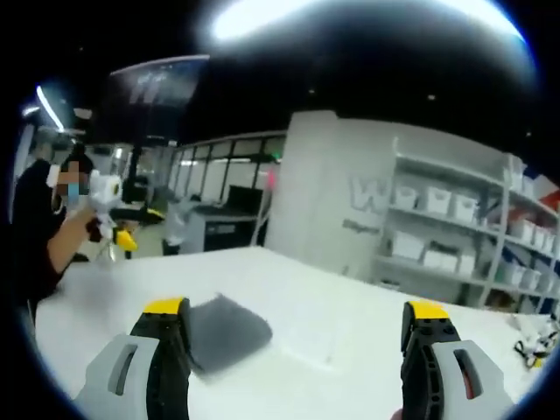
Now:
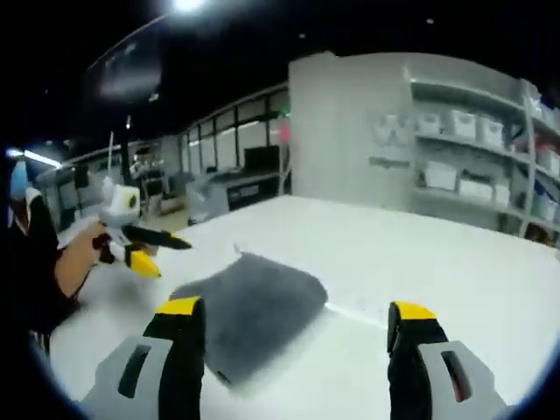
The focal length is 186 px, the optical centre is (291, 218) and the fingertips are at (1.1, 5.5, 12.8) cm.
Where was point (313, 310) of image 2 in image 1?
[259, 343]
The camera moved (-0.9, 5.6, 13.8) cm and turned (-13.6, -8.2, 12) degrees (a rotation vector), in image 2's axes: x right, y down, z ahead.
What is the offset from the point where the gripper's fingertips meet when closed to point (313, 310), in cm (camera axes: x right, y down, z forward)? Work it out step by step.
In image 1: (259, 343)
Lens distortion: too large to triangulate
Estimated depth ≈ 25.0 cm
Right of the camera ≈ 3.3 cm
Down from the camera ≈ 13.5 cm
From the fingertips = (right, down, depth) − fingertips = (3.3, 13.5, 25.0) − (1.1, 5.5, 12.8) = (2.2, 8.0, 12.2) cm
Between the fingers? no
